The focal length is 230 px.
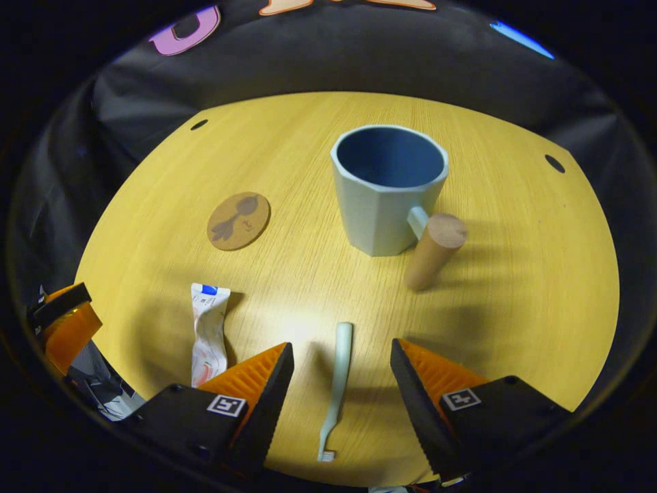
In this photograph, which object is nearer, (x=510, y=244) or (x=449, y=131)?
(x=510, y=244)

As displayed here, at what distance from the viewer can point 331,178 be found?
0.256m

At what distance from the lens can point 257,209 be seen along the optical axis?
246 millimetres

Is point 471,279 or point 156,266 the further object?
point 156,266

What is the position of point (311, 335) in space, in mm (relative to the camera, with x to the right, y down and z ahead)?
(-16, 88, 178)

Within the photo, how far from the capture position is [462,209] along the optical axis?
21.3 cm

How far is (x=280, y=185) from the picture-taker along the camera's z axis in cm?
26.2

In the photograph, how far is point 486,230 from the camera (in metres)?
0.197

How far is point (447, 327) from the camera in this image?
0.162 metres

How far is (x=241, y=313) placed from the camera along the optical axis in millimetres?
194

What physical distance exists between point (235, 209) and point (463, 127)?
0.410 meters

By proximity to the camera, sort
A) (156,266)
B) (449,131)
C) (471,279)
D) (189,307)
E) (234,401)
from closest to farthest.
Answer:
(234,401) → (471,279) → (189,307) → (156,266) → (449,131)

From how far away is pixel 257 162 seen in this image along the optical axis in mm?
289

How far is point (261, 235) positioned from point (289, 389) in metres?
0.180

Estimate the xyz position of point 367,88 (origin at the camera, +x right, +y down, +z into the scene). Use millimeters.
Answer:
(82, -407, 368)

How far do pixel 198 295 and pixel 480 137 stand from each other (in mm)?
483

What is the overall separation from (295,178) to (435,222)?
0.206 metres

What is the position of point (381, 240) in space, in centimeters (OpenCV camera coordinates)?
(4.2, -0.5, 17.1)

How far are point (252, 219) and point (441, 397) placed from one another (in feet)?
0.811

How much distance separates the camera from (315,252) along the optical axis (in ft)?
0.704

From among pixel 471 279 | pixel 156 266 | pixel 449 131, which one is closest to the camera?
pixel 471 279

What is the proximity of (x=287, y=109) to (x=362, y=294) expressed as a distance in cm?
42.3

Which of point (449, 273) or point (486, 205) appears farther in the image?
point (486, 205)
